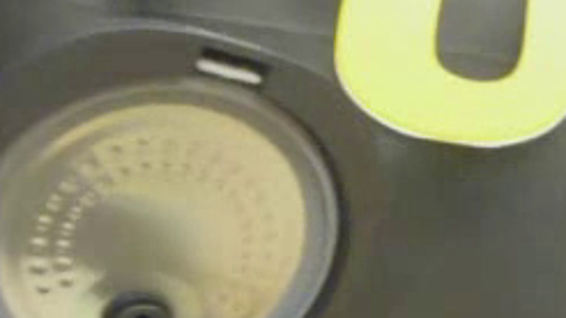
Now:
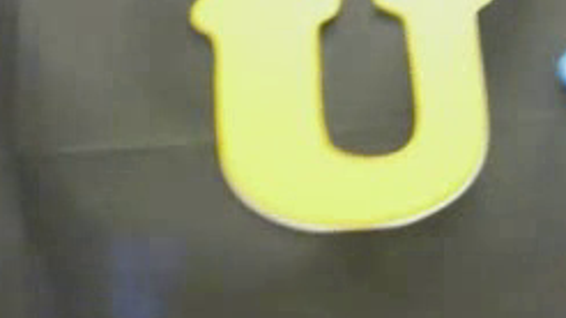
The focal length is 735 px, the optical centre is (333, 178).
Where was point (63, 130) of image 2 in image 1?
[190, 2]
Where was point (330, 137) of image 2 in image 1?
[439, 54]
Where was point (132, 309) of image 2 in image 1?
hidden
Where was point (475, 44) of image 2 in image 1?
out of view
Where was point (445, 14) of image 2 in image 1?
out of view
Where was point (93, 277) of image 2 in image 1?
hidden
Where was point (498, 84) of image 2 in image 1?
out of view
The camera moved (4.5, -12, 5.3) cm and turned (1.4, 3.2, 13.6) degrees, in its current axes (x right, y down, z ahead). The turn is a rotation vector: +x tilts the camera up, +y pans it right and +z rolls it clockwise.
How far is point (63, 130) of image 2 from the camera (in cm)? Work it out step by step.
Same point in image 1: (190, 2)
Lens distortion: too large to triangulate
Depth by eye ≈ 91.2 cm
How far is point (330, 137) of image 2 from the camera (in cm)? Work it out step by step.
Same point in image 1: (439, 54)
Lens distortion: too large to triangulate
Depth by eye ≈ 91.8 cm
